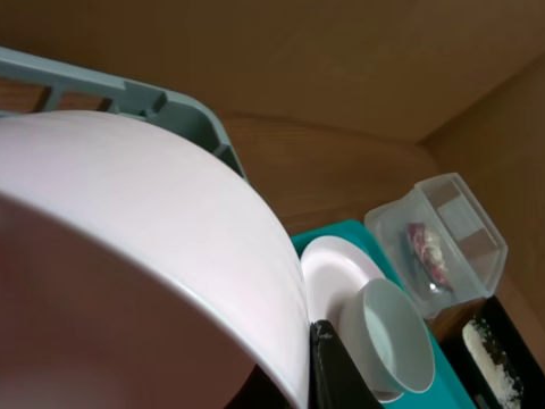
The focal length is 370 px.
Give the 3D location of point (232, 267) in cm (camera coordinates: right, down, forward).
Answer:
(-0.7, 1.2, 6.9)

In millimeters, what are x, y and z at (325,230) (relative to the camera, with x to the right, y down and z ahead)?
(67, 32, 460)

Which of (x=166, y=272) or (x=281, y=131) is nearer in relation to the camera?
(x=166, y=272)

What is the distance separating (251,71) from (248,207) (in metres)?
0.366

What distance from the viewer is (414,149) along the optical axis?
3.358 feet

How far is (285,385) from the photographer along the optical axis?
0.060 m

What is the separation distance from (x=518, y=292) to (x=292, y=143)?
35.19 inches

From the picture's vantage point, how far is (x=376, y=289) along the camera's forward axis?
0.408m

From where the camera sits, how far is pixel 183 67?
1.225 ft

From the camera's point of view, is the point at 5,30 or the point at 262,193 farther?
the point at 262,193

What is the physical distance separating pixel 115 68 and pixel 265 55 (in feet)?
0.507

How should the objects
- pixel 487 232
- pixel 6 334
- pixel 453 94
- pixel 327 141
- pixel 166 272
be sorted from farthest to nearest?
pixel 453 94, pixel 487 232, pixel 327 141, pixel 6 334, pixel 166 272

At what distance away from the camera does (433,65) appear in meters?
0.626

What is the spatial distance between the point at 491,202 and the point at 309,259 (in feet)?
3.029

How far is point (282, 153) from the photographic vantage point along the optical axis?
521 mm

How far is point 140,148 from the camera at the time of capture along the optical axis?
81 millimetres

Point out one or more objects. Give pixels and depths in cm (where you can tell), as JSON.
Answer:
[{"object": "bowl", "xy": [397, 334], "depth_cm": 42.1}, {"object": "clear tub", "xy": [476, 222]}]

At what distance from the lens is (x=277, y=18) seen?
366 mm
